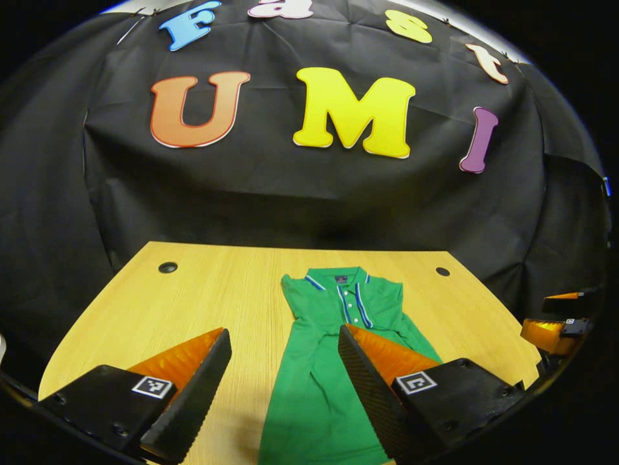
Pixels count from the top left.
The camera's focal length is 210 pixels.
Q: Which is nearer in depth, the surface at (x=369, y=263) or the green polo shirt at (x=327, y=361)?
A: The green polo shirt at (x=327, y=361)
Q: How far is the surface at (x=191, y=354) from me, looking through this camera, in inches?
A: About 3.2 in
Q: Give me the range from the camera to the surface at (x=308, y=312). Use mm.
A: About 318 mm
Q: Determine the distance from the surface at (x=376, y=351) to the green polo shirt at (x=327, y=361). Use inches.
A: About 7.7 in
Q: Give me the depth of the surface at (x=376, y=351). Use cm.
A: About 9.8 cm
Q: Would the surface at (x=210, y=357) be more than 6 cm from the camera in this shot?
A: Yep
